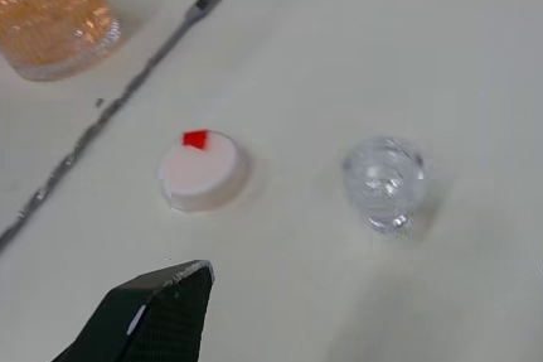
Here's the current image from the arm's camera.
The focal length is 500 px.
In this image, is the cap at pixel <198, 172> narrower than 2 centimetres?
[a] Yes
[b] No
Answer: [b]
